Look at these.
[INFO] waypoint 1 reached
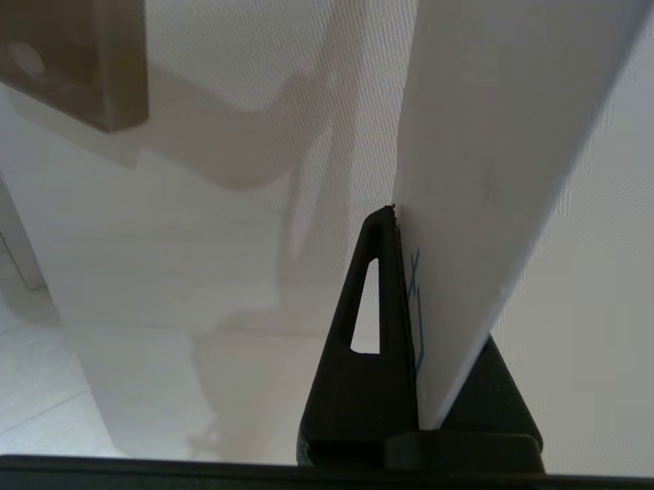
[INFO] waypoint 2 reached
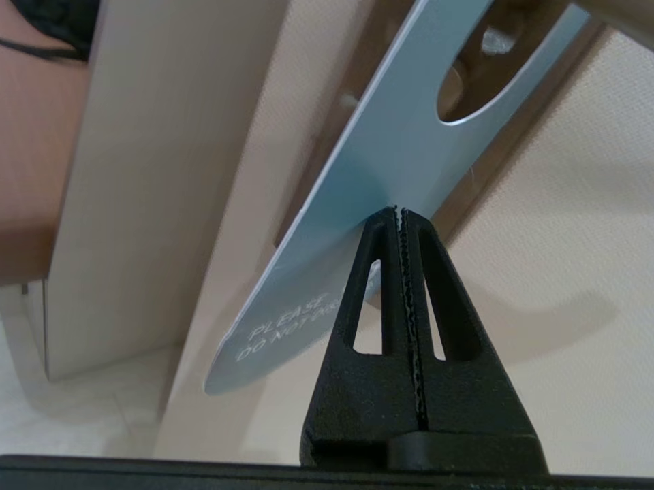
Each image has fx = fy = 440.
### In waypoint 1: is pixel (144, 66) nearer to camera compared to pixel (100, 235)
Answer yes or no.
yes

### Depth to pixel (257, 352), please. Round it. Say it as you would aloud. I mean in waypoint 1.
thirty-two centimetres

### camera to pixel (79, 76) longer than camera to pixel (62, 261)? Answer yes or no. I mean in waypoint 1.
no

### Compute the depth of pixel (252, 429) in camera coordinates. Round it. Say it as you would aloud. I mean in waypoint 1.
forty-five centimetres

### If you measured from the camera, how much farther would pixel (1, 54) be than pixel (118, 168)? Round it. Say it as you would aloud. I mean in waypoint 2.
twenty-eight centimetres

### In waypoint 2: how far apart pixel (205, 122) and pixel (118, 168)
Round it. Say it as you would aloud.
fifteen centimetres

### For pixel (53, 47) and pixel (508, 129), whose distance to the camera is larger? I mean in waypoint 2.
pixel (53, 47)

